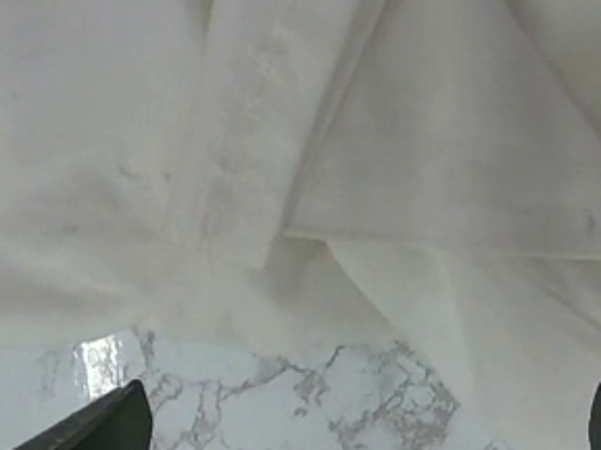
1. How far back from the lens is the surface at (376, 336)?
9.9 inches
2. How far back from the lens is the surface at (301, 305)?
9.1 inches
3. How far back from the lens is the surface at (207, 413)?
10.7 inches
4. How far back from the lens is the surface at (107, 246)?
10.1 inches
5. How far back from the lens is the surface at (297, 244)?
9.0 inches
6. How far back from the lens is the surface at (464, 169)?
8.2 inches
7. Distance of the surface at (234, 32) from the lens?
8.0 inches
